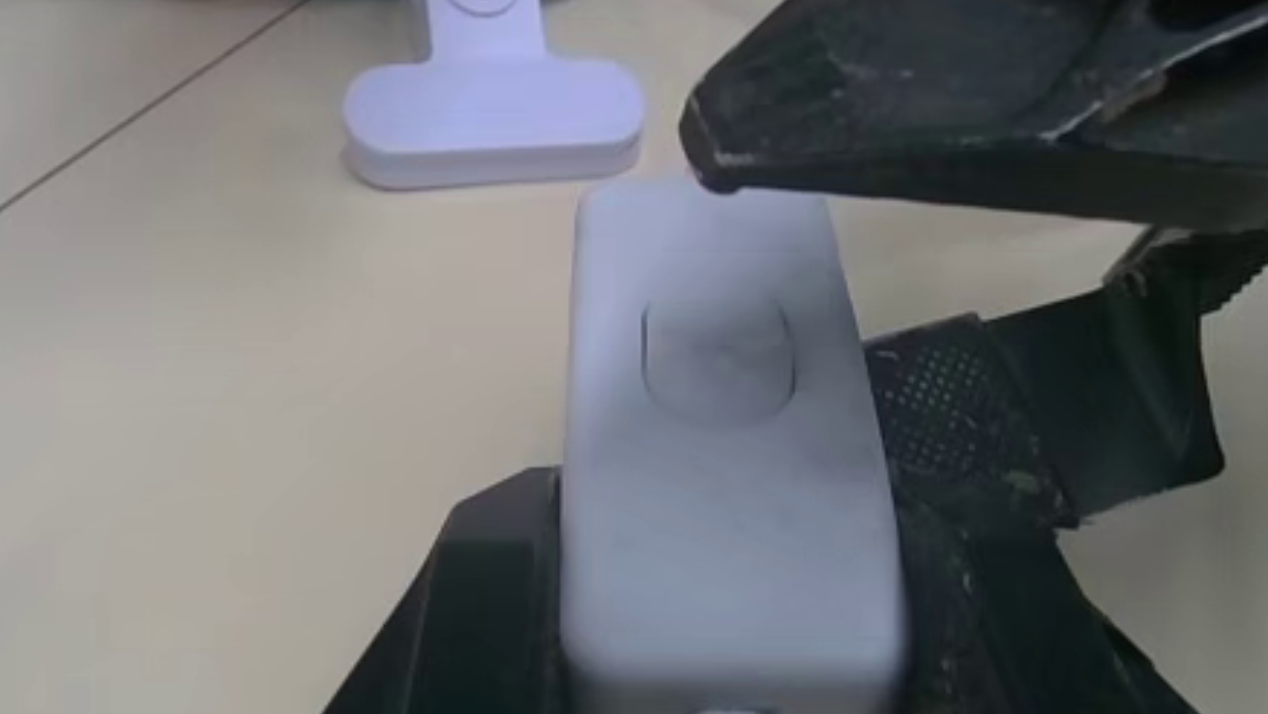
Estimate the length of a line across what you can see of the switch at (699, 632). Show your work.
Physical size ≈ 2.3 cm
Endpoints: (561, 632), (909, 632)
Apparent size = 909 − 561 = 348 px
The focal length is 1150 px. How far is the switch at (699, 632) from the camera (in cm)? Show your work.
Distance = focal length × physical size ÷ apparent size = 1150 × 2.3 ÷ 348 = 7.6 cm
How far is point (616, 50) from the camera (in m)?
0.332
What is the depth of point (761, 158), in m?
0.080
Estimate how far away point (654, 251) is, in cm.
10.0
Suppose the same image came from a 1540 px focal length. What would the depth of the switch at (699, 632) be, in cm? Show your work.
Distance = focal length × physical size ÷ apparent size = 1540 × 2.3 ÷ 348 = 10.2 cm
